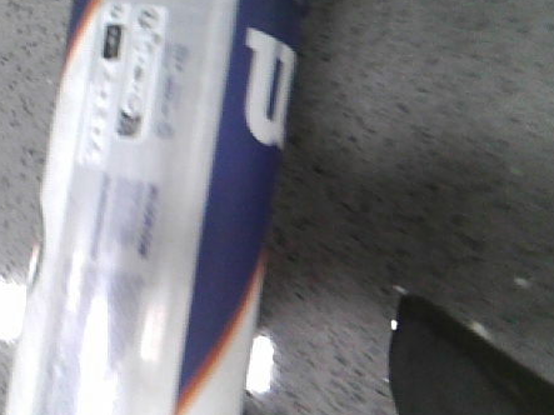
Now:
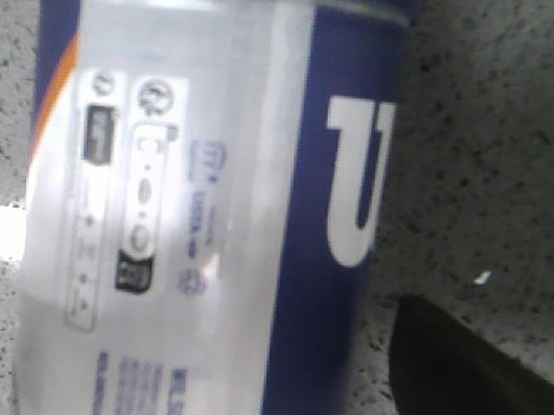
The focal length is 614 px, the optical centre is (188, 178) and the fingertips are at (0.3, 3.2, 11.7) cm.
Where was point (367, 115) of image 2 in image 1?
[273, 47]
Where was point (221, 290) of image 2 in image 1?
[182, 135]
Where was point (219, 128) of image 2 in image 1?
[184, 38]
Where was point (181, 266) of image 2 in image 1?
[158, 121]
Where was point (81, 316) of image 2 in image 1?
[94, 154]
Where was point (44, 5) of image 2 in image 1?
out of view
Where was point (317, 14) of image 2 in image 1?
out of view
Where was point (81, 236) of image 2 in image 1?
[97, 104]
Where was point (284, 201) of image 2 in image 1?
[221, 85]
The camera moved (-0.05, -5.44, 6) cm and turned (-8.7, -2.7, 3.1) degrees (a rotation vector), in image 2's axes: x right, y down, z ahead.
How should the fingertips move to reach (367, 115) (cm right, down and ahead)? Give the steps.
In image 1: (273, 47)
Lens distortion: small
Without the rotation = (273, 47) rotated by (8.7, 2.7, -3.1) degrees = (297, -62)
Parallax in y = -62 - 115 = -177 px
Pixels from centre = -62 - 178 = -240 px
Depth = (focal length * move down - pixels from centre * move ahead) / parallax = (614 * (-5.44) - (-240) * 6) / (-177) = (-3340.16 - (-1440)) / (-177) = -1900.16 / (-177) = 10.7 cm
Right of the camera = (x - centre x) * depth / focal length = (367 - 188) * 10.7 / 614 = 3.1 cm
Down from the camera = (y - centre y) * depth / focal length = (115 - 178) * 10.7 / 614 = -1.1 cm
Offset = (right, down, depth) - fingertips = (3.1, -1.1, 10.7) - (0.3, 3.2, 11.7) = (2.8, -4.3, -1.0) cm
Between the fingers? no
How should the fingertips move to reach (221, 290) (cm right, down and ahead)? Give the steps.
In image 1: (182, 135)
Lens distortion: small
Without the rotation = (182, 135) rotated by (8.7, 2.7, -3.1) degrees = (206, 39)
Parallax in y = 39 - 290 = -251 px
Pixels from centre = 39 - 178 = -139 px
Depth = (focal length * move down - pixels from centre * move ahead) / parallax = (614 * (-5.44) - (-139) * 6) / (-251) = (-3340.16 - (-834)) / (-251) = -2506.16 / (-251) = 10.0 cm
Right of the camera = (x - centre x) * depth / focal length = (221 - 188) * 10.0 / 614 = 0.5 cm
Down from the camera = (y - centre y) * depth / focal length = (290 - 178) * 10.0 / 614 = 1.8 cm
Offset = (right, down, depth) - fingertips = (0.5, 1.8, 10.0) - (0.3, 3.2, 11.7) = (0.2, -1.4, -1.7) cm
Between the fingers? no
